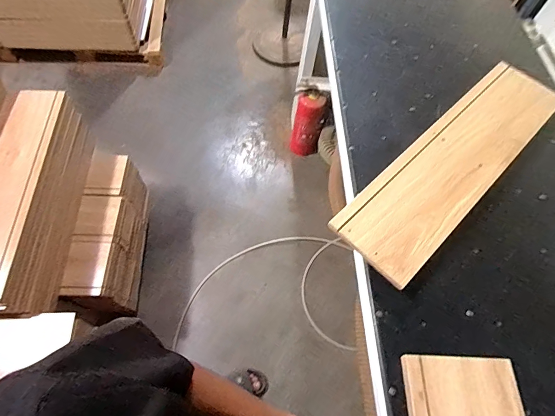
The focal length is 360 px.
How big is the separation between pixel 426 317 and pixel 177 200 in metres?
1.308

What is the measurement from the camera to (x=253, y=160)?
1.825 meters

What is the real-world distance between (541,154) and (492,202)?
0.224 meters

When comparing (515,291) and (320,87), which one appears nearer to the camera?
(515,291)

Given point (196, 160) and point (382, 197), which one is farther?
point (196, 160)

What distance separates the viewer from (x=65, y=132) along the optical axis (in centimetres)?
109.9

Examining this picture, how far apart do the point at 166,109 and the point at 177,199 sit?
58.1 cm

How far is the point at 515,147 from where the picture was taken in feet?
2.605

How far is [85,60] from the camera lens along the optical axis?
1.978 metres

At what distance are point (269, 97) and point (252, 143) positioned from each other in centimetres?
32.8

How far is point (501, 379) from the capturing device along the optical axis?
58.4 centimetres

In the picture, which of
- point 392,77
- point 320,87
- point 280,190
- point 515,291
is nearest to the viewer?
point 515,291

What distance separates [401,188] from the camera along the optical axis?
0.731 m

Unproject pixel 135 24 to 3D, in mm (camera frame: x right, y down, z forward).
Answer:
(-774, -998, 1899)

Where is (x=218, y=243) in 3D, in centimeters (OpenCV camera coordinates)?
(-27.3, 16.4, 162.6)

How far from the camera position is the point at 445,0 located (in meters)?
1.083

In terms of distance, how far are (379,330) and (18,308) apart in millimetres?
846

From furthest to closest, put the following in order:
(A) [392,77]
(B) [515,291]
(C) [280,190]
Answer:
(C) [280,190] → (A) [392,77] → (B) [515,291]

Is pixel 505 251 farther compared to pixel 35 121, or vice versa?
pixel 35 121

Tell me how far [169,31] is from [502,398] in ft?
7.590

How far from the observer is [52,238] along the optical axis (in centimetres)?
99.4

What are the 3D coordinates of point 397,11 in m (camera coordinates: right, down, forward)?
(0.351, -0.579, 1.059)

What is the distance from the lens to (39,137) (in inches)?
39.62
